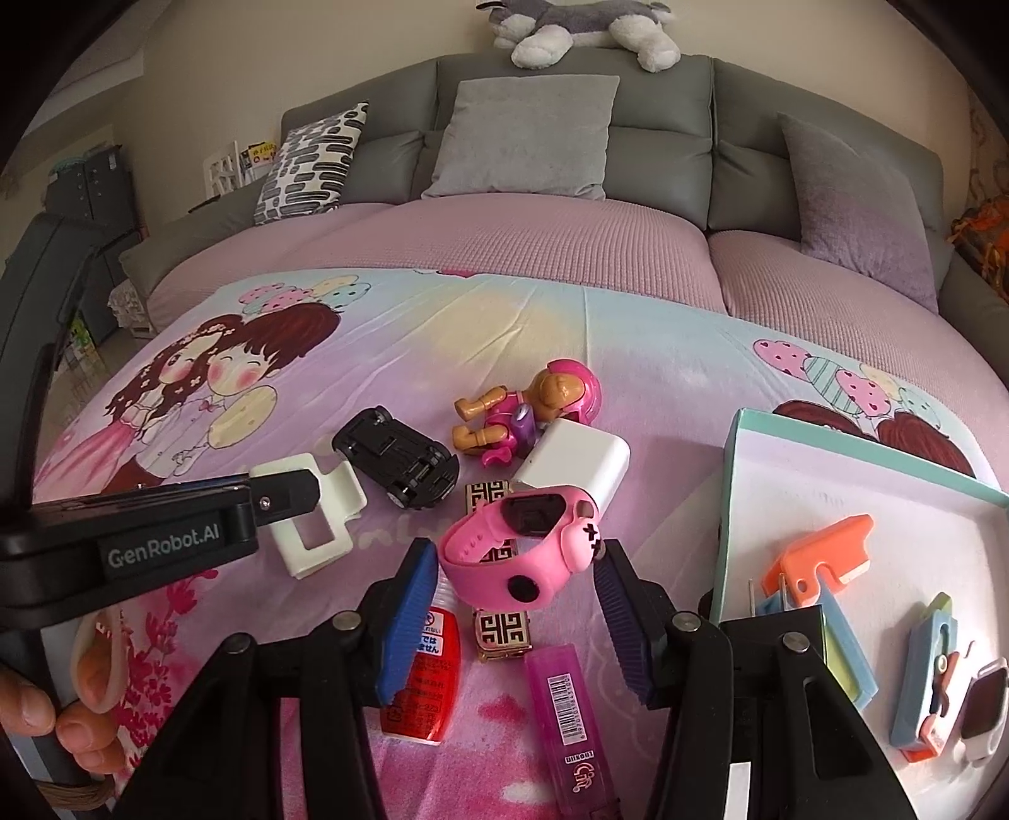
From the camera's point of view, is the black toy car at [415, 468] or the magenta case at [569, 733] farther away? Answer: The black toy car lies farther out.
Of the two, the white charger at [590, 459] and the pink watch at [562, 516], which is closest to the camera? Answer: Going with the pink watch.
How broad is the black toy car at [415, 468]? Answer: 3.2cm wide.
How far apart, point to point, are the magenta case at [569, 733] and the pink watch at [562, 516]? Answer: Somewhere around 7.8cm.
